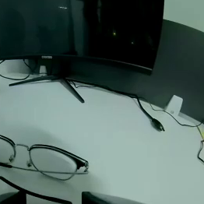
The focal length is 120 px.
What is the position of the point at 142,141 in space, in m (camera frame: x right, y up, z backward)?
(0.081, -0.072, -0.235)

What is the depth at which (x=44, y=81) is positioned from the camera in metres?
0.47

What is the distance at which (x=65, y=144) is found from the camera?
0.18 meters

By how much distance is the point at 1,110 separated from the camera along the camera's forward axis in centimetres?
23.5

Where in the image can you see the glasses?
[44,159]

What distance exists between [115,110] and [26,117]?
23.0 cm

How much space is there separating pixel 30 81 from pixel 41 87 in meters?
0.09

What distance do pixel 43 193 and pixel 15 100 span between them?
0.979 feet

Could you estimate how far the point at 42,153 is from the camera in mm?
150

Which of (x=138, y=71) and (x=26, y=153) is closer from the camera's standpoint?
(x=26, y=153)

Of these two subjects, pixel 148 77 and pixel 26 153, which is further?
pixel 148 77

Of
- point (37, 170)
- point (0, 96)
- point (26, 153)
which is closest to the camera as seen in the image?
point (37, 170)

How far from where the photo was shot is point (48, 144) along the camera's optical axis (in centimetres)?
17.0

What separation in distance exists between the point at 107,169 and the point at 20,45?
0.51 meters

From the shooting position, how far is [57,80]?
499 mm

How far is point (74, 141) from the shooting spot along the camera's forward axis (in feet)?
0.63

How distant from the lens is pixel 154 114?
1.211 feet

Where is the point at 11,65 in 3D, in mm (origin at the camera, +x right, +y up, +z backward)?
(-525, 266, -594)
